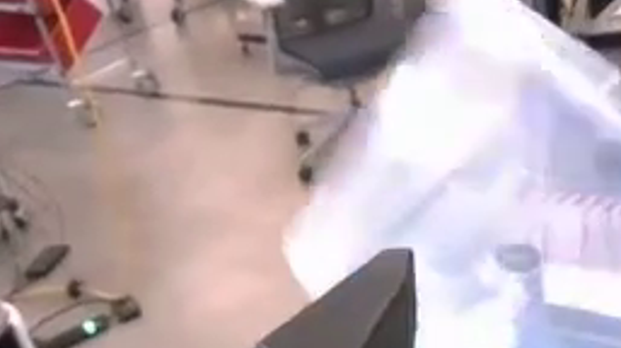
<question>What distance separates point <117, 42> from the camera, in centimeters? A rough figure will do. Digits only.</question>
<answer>584</answer>
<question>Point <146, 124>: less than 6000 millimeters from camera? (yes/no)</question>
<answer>Yes.</answer>
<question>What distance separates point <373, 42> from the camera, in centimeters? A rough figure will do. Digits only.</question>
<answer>334</answer>
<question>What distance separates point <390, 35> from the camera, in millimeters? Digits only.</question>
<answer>3401</answer>
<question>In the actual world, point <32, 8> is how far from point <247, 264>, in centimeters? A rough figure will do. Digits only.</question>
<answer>192</answer>
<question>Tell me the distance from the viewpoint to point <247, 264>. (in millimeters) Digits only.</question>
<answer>2957</answer>
